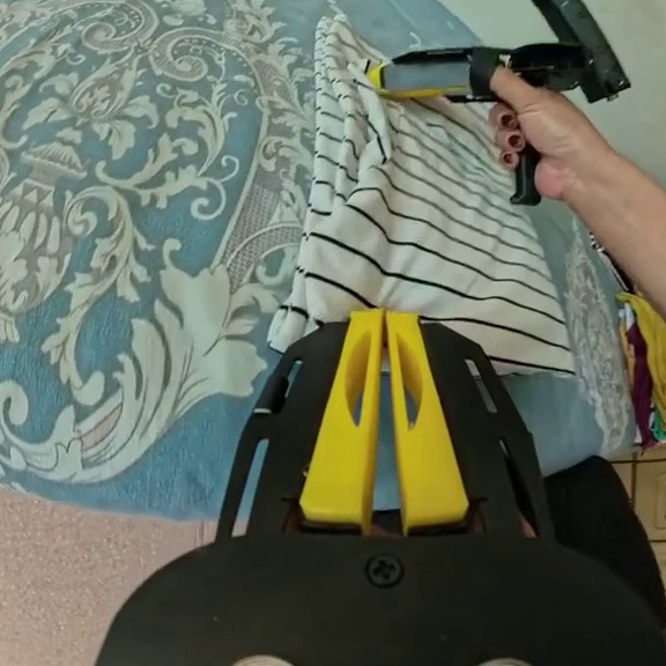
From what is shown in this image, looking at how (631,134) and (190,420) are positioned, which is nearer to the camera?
(190,420)

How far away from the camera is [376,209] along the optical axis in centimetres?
23.9

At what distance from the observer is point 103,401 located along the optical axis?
0.15 metres

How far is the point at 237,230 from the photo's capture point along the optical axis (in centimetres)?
21.9

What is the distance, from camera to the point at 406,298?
0.801ft

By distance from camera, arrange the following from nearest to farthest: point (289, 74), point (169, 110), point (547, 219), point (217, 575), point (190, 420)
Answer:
point (217, 575), point (190, 420), point (169, 110), point (289, 74), point (547, 219)

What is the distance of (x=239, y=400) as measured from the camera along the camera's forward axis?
189 millimetres

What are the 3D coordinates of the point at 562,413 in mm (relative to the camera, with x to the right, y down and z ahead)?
(342, 126, 402)

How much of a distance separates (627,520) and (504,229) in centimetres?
57.0

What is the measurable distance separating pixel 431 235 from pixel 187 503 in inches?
10.96

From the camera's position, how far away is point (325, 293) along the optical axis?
8.40 inches

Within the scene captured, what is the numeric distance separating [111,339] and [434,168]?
13.19 inches

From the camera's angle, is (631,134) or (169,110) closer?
(169,110)

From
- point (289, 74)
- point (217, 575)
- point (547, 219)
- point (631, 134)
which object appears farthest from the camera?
point (631, 134)

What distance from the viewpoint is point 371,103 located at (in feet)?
0.98

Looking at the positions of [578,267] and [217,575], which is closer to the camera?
[217,575]

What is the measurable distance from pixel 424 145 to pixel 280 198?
19.7 cm

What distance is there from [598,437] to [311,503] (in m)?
0.67

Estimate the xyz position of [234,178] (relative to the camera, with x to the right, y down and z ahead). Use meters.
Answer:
(-0.078, -0.115, 0.226)

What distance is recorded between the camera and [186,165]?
209 millimetres

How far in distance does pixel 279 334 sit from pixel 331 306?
1.54 inches

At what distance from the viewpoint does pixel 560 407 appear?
0.40m

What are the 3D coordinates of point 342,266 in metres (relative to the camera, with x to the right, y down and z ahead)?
(0.006, -0.046, 0.223)
